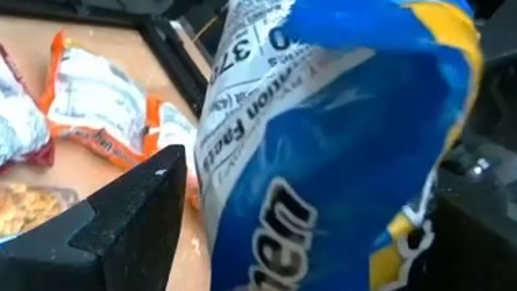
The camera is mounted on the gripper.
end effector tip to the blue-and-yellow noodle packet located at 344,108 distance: 2 in
